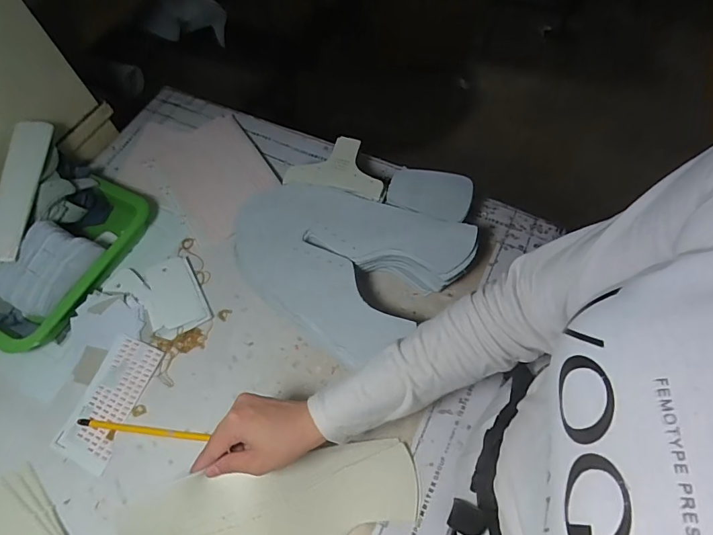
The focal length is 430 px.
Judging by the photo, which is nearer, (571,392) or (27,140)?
(571,392)

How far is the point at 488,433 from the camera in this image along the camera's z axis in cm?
39.2

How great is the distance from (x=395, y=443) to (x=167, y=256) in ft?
1.320

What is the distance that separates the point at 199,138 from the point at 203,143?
14 mm

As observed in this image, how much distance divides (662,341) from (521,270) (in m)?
0.178

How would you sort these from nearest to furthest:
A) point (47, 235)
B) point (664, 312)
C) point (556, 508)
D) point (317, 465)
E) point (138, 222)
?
point (664, 312) < point (556, 508) < point (317, 465) < point (47, 235) < point (138, 222)

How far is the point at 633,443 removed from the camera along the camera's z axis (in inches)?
7.66

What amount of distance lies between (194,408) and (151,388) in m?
0.063

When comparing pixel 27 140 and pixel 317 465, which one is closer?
pixel 317 465

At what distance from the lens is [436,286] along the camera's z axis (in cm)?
54.2

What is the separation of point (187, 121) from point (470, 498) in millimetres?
705

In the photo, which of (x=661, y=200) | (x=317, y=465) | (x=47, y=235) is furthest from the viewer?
(x=47, y=235)

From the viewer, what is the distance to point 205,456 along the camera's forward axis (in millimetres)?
392

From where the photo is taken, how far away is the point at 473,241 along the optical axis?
1.719ft

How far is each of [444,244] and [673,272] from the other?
32.6cm

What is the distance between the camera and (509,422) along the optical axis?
0.372m

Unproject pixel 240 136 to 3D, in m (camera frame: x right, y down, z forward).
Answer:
(-0.193, -0.218, 0.710)

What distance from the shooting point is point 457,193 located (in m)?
0.559

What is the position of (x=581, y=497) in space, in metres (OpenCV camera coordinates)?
(0.109, 0.111, 0.208)

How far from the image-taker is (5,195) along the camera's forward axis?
546mm

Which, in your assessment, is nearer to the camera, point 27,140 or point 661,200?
point 661,200

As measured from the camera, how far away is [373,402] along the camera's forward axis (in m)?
0.383

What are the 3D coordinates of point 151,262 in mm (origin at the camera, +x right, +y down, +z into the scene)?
(-291, -7, 606)
